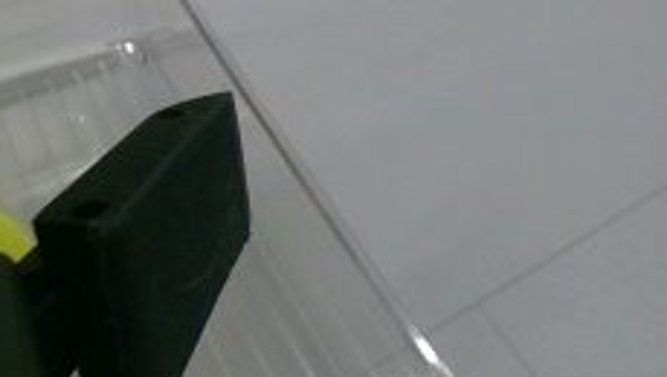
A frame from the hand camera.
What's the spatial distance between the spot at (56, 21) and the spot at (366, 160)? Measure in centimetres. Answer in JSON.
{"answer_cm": 15.4}
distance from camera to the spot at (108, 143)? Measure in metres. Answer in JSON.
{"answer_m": 0.252}
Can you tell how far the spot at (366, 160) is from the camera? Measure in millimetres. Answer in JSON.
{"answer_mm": 245}
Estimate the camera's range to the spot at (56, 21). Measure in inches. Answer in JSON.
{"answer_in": 11.7}
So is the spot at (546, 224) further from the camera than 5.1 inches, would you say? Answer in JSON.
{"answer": true}
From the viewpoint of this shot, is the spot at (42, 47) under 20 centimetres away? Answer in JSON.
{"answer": false}
